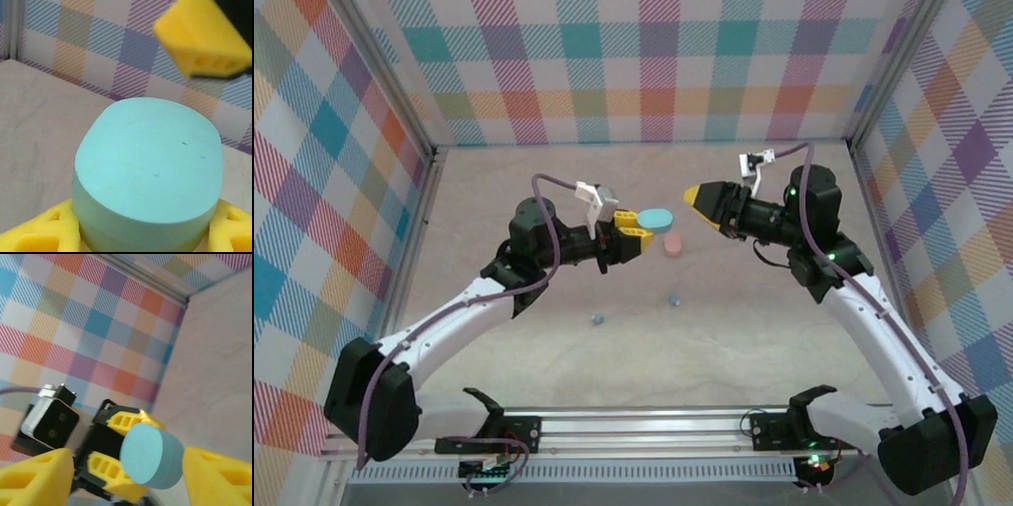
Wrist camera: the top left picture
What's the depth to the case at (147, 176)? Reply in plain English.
It's about 0.072m away.
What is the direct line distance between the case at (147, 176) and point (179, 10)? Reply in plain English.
The distance is about 0.107m.
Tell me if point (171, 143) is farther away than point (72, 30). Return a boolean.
False
